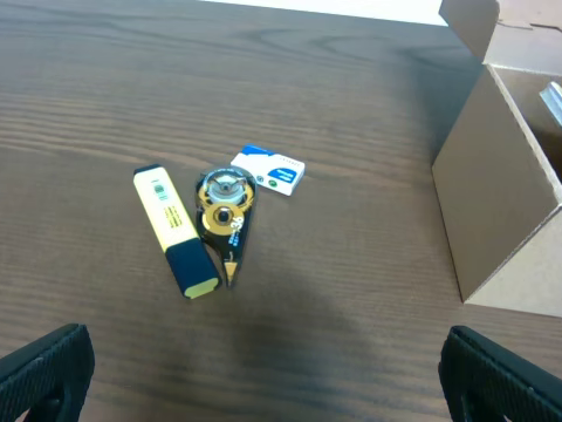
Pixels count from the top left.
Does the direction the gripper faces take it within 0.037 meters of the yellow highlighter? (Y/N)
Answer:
N
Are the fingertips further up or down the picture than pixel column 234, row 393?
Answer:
The fingertips are further up in the picture.
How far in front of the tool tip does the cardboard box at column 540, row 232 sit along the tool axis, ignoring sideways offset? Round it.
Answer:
0.10 meters in the pointing direction.
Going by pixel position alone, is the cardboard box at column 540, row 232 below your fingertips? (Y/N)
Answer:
N.
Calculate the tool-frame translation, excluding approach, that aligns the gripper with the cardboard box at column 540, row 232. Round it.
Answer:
Shift 0.14 meters to the right and 0.02 meters down.
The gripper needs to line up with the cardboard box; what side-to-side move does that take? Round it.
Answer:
Looks like 0.14 meters to the right.
